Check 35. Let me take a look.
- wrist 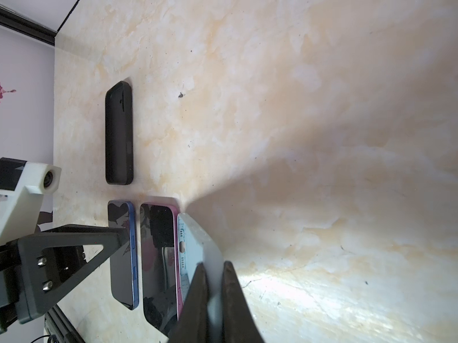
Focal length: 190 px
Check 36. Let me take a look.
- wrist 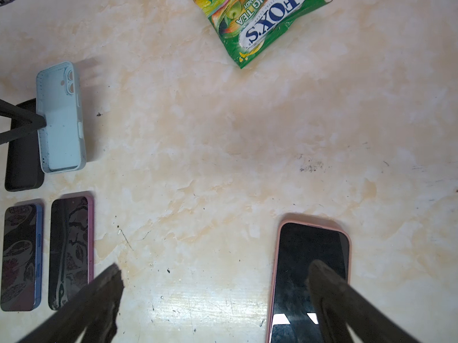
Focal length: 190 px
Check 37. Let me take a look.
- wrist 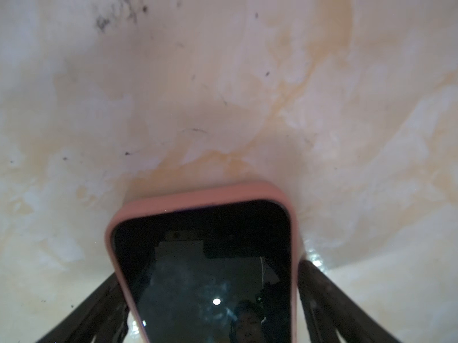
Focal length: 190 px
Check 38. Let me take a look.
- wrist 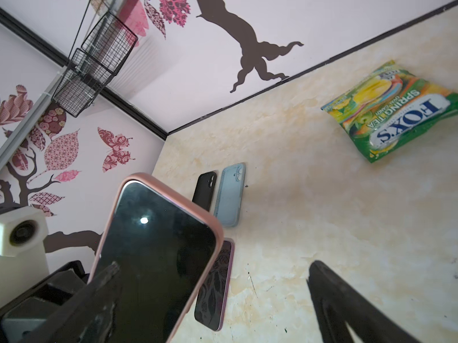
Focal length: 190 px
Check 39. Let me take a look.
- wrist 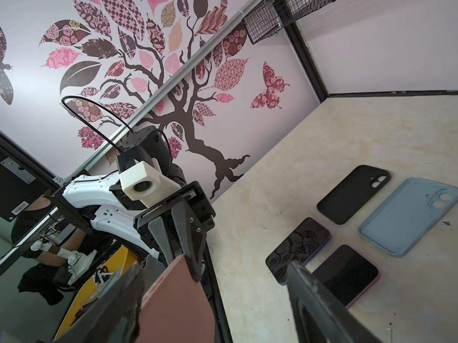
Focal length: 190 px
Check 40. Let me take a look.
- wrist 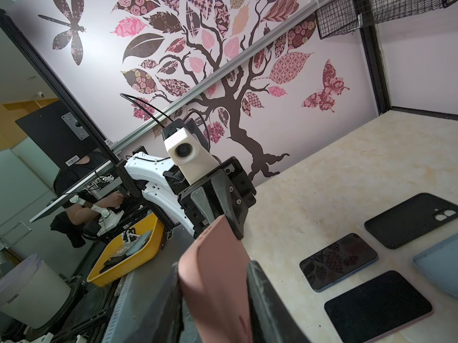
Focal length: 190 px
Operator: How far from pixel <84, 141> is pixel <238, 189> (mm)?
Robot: 838
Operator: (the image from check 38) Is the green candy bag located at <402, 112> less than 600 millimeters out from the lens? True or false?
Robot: True.
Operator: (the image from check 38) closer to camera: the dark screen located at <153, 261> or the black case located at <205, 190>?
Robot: dark screen
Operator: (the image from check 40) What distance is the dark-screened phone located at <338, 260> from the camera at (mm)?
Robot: 442
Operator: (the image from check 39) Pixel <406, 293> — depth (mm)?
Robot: 304
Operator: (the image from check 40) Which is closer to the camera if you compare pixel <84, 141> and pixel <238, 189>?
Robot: pixel <238, 189>
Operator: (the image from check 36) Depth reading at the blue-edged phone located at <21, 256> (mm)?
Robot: 278
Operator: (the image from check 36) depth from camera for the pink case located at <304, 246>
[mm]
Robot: 221
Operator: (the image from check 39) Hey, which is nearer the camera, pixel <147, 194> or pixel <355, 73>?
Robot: pixel <147, 194>
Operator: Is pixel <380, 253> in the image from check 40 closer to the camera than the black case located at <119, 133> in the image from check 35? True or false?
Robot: False.
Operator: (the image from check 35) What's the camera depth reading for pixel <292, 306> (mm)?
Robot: 158
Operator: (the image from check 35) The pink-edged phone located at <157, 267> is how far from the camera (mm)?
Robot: 241
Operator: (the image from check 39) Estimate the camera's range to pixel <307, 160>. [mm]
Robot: 628
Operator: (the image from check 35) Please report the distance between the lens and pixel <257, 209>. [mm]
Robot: 173
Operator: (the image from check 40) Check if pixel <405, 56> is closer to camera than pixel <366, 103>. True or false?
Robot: True.
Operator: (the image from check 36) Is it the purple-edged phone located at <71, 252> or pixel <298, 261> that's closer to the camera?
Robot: pixel <298, 261>
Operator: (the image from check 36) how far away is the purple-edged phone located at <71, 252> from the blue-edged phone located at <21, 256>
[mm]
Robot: 95
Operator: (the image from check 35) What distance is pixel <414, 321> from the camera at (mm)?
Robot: 122
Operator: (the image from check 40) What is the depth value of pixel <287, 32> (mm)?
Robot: 677
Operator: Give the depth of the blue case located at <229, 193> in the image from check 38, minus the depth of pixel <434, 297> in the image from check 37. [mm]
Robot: 376
